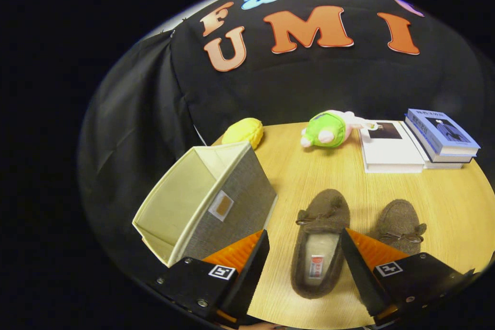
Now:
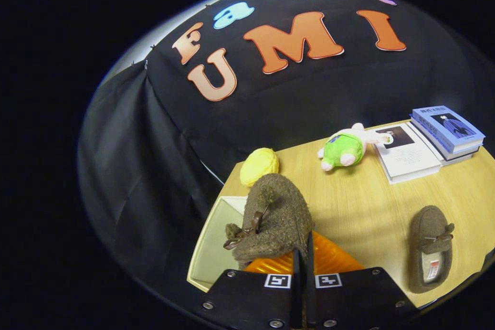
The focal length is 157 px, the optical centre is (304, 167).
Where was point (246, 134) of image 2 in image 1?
[242, 106]
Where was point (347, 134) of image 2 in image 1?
[332, 114]
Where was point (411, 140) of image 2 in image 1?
[399, 136]
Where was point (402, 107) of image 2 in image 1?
[400, 109]
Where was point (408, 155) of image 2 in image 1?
[392, 148]
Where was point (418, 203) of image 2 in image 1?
[391, 197]
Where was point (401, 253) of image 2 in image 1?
hidden
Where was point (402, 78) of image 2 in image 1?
[407, 79]
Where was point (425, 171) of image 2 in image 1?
[405, 167]
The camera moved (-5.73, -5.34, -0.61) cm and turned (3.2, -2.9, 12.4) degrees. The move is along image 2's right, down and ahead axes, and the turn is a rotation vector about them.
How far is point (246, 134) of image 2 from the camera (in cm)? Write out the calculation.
Same point in image 1: (242, 106)
Lens distortion: too large to triangulate
Depth by eye ≈ 78.2 cm
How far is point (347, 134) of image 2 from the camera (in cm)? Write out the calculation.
Same point in image 1: (332, 114)
Lens distortion: too large to triangulate
Depth by eye ≈ 41.6 cm
